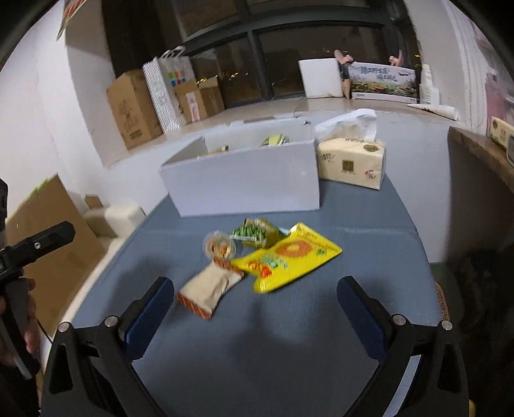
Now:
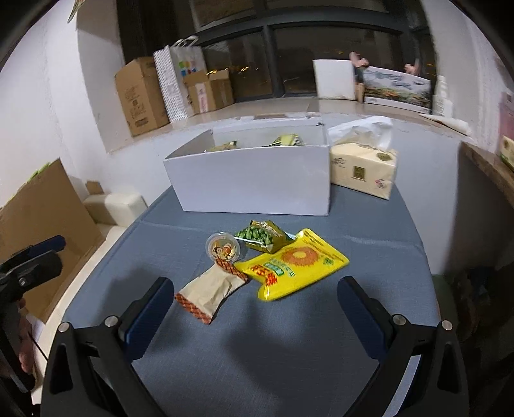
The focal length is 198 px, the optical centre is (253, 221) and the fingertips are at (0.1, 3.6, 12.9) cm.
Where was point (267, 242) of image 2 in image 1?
[260, 238]
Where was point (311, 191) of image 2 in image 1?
[301, 188]
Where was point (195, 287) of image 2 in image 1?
[195, 286]
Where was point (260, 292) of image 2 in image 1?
[256, 285]
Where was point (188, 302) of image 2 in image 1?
[188, 300]
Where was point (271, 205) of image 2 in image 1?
[264, 204]
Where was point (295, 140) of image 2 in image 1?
[282, 140]
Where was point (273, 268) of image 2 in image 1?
[267, 262]
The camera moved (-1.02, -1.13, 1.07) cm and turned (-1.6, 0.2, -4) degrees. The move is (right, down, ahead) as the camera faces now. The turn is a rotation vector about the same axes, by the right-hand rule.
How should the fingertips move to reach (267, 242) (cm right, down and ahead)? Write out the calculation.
In image 1: (260, 238)
Lens distortion: small
Corrected for the turn = (260, 238) rotated by (1.6, -0.2, 4) degrees = (258, 233)
Shift in x = 258 - 267 = -9 px, too small to triangulate
Estimated depth ≈ 25.3 cm
Right of the camera = (x - centre x) * depth / focal length = (267 - 253) * 25.3 / 198 = 1.8 cm
Down from the camera = (y - centre y) * depth / focal length = (242 - 221) * 25.3 / 198 = 2.7 cm
Offset = (right, down, depth) - fingertips = (1.8, 2.7, 25.3) - (0.1, 3.6, 12.9) = (1.7, -0.9, 12.4) cm
Would the fingertips close on that exact spot? no
